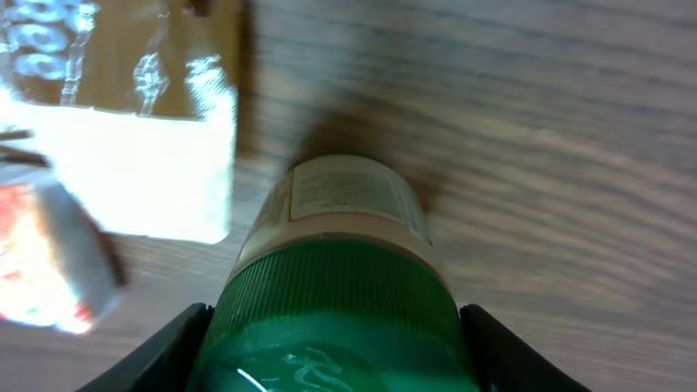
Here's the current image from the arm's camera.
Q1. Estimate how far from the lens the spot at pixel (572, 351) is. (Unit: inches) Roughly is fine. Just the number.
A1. 7

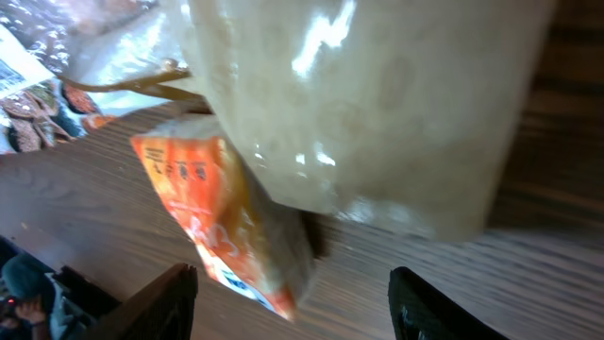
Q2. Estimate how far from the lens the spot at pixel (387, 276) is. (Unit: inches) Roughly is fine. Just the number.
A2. 5

